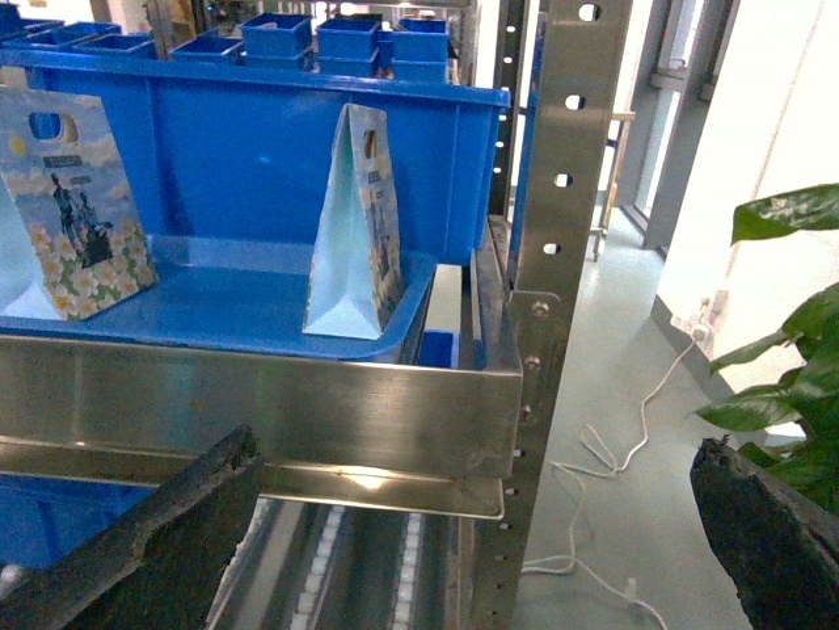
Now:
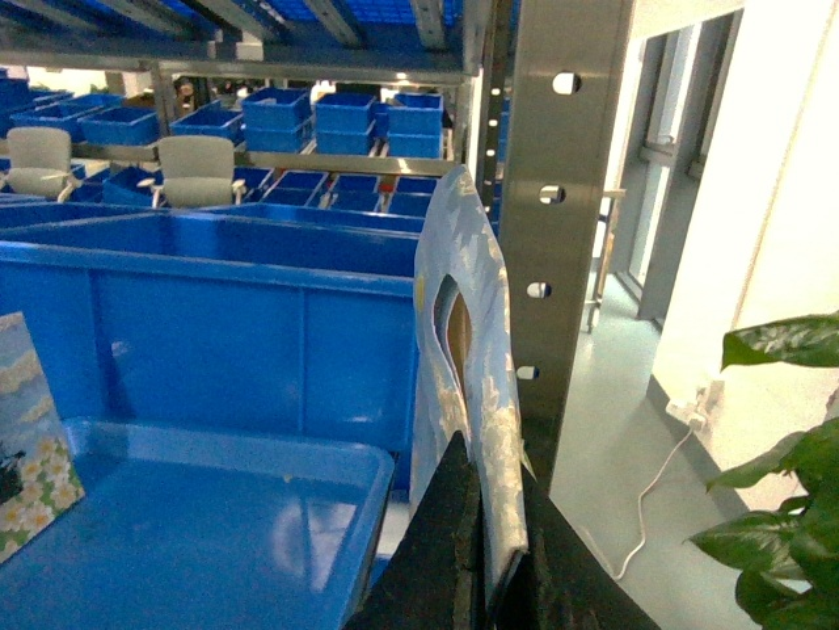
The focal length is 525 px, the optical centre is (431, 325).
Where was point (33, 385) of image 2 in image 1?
[113, 167]
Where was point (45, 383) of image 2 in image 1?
[122, 169]
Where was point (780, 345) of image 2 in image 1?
[789, 213]
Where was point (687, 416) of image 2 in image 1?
[691, 327]
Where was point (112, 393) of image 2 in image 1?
[170, 209]
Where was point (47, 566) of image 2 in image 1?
[141, 313]
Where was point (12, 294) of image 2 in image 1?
hidden
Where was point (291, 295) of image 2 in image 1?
[338, 102]
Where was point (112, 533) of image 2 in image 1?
[189, 300]
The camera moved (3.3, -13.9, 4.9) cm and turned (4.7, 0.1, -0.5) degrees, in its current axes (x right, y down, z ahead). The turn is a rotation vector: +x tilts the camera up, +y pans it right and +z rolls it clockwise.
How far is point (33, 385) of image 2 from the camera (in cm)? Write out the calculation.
In image 1: (113, 167)
Lens distortion: small
Corrected for the turn = (113, 167) rotated by (-4.7, -0.1, 0.5) degrees = (120, 210)
Shift in y = 210 - 385 = -175 px
Pixels from centre = 210 - 325 = -115 px
Depth = (focal length × move down - pixels from centre × move ahead) / shift = (525 × (-13.9) - (-115) × 4.9) / (-175) = (-7297.5 - (-563.5)) / (-175) = -6734 / (-175) = 38.5 cm
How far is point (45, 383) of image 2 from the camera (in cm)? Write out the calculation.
In image 1: (122, 169)
Lens distortion: small
Corrected for the turn = (122, 169) rotated by (-4.7, -0.1, 0.5) degrees = (128, 212)
Shift in y = 212 - 383 = -171 px
Pixels from centre = 212 - 325 = -113 px
Depth = (focal length × move down - pixels from centre × move ahead) / shift = (525 × (-13.9) - (-113) × 4.9) / (-171) = (-7297.5 - (-553.7)) / (-171) = -6743.8 / (-171) = 39.4 cm
